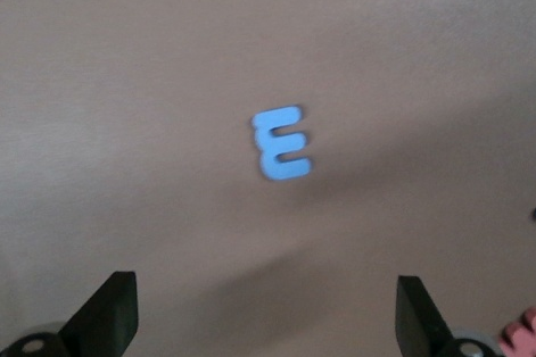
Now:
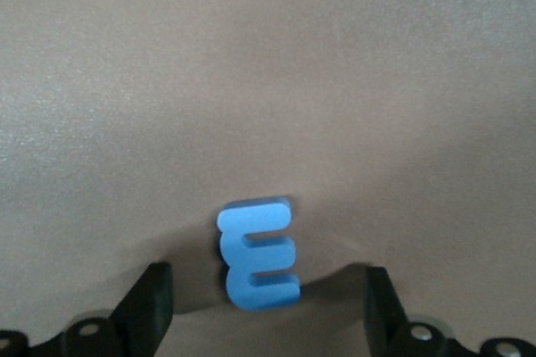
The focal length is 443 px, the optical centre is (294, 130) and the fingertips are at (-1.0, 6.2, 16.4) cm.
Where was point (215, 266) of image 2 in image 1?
[252, 154]
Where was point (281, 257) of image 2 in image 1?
[295, 142]
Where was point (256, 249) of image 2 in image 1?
[278, 138]
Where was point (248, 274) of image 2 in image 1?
[273, 155]
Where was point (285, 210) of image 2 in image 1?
[297, 111]
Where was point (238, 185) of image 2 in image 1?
[265, 99]
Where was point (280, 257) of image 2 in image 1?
[294, 142]
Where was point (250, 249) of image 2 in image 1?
[275, 138]
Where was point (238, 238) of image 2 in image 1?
[266, 131]
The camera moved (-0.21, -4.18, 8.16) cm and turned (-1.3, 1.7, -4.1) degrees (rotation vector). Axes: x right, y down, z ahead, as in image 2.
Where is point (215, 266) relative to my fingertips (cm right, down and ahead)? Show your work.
Match in image 1: (252, 154)
Lens distortion: small
Without the rotation = (252, 154) rotated by (1.3, -1.7, 4.1) degrees = (237, 140)
Parallax in y = 140 - 266 = -126 px
Pixels from centre = 140 - 130 = 10 px
Depth = (focal length · move down - pixels from centre · move ahead) / parallax = (443 · (-4.18) - 10 · 8.16) / (-126) = (-1851.74 - 81.6) / (-126) = -1933.34 / (-126) = 15.3 cm
Right of the camera = (x - centre x) · depth / focal length = (215 - 294) · 15.3 / 443 = -2.7 cm
Down from the camera = (y - centre y) · depth / focal length = (266 - 130) · 15.3 / 443 = 4.7 cm
From the fingertips = (right, down, depth) - fingertips = (-2.7, 4.7, 15.3) - (-1.0, 6.2, 16.4) = (-1.7, -1.5, -1.1) cm
Between the fingers? maybe
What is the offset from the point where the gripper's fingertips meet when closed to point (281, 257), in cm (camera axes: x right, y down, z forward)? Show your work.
Match in image 1: (295, 142)
Lens distortion: small
Without the rotation = (295, 142) rotated by (1.3, -1.7, 4.1) degrees = (281, 132)
Parallax in y = 132 - 257 = -125 px
Pixels from centre = 132 - 130 = 2 px
Depth = (focal length · move down - pixels from centre · move ahead) / parallax = (443 · (-4.18) - 2 · 8.16) / (-125) = (-1851.74 - 16.32) / (-125) = -1868.06 / (-125) = 14.9 cm
Right of the camera = (x - centre x) · depth / focal length = (281 - 294) · 14.9 / 443 = -0.4 cm
Down from the camera = (y - centre y) · depth / focal length = (257 - 130) · 14.9 / 443 = 4.3 cm
From the fingertips = (right, down, depth) - fingertips = (-0.4, 4.3, 14.9) - (-1.0, 6.2, 16.4) = (0.6, -1.9, -1.5) cm
Between the fingers? no
